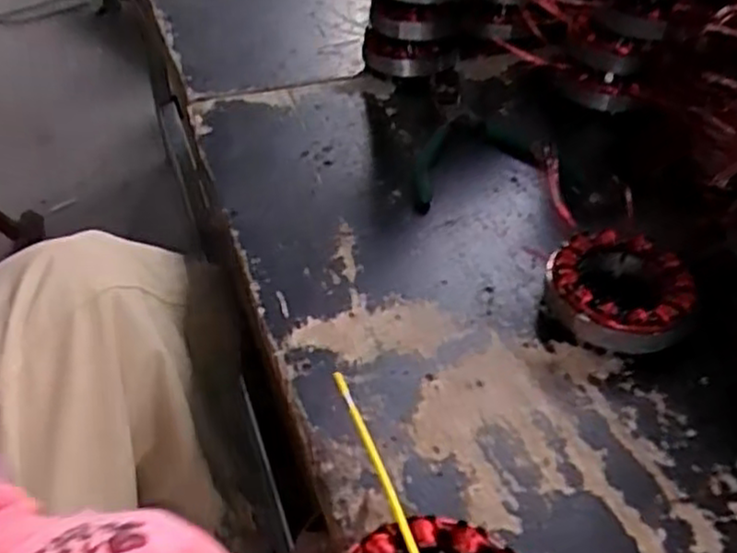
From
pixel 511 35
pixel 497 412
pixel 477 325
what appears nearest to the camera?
pixel 497 412

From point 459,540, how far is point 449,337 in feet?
0.51

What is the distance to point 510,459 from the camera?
371 millimetres

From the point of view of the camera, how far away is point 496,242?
0.51 metres

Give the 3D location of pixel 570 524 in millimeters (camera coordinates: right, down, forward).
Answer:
(95, 117, 348)

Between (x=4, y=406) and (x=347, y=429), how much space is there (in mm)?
186

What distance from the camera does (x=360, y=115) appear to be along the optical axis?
2.088 ft

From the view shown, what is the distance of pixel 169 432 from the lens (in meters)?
0.47

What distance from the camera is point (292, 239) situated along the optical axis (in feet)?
1.68

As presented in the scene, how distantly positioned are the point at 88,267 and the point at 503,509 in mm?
285

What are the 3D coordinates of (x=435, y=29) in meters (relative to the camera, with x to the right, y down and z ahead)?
(0.061, -0.225, 0.681)

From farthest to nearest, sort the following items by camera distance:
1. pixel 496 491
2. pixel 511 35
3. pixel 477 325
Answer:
pixel 511 35 → pixel 477 325 → pixel 496 491

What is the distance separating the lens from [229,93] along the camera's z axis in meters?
0.67

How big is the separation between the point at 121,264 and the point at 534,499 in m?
0.29

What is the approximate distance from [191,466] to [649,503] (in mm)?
282

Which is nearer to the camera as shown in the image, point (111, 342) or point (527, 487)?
point (527, 487)

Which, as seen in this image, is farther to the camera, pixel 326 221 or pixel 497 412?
pixel 326 221

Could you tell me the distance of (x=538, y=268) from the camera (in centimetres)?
48.7

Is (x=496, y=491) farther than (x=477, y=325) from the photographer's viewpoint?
No

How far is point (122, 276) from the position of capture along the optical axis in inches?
18.34

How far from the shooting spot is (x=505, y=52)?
2.388 ft

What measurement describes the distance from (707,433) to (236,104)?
0.46 metres

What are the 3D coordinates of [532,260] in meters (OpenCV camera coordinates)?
(0.108, -0.011, 0.492)
